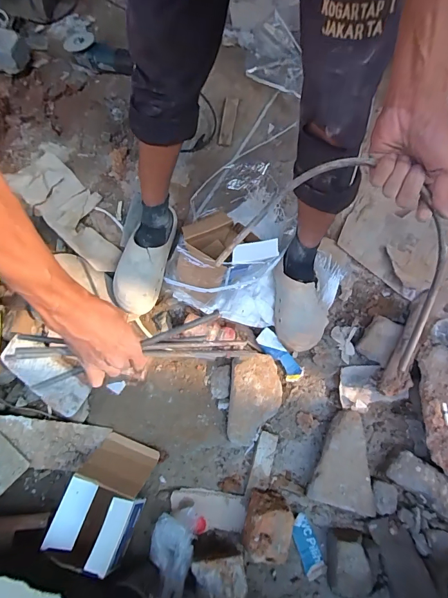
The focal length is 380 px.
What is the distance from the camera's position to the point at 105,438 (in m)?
0.808

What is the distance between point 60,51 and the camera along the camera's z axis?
117.1cm

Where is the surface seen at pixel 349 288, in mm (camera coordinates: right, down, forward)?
(316, -27, 946)

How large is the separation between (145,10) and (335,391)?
0.808m

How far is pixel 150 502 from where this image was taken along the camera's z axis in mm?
780

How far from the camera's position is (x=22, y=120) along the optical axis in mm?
1069

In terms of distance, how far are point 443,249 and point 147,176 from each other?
0.581 m

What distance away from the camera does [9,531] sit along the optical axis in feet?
2.345

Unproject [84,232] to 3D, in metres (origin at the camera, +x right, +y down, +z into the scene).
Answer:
(-0.347, -0.166, 0.936)

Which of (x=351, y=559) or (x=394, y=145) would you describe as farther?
(x=351, y=559)

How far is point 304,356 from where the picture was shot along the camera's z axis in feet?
2.982

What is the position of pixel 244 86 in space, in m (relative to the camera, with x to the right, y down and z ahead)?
(0.058, -0.612, 1.082)

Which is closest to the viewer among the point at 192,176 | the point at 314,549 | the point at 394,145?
the point at 394,145

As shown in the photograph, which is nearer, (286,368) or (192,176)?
(286,368)

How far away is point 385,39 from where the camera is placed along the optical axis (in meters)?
0.451

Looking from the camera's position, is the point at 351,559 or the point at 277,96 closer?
the point at 351,559

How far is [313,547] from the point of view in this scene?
2.490 feet

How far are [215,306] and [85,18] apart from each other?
1.061 m

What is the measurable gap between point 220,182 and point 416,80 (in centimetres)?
67.0

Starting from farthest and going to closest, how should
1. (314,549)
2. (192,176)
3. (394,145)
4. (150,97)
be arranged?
(192,176) → (314,549) → (150,97) → (394,145)

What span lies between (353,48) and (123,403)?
762mm

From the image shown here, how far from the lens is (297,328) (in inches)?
34.31

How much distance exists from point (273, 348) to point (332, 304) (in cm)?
19.0
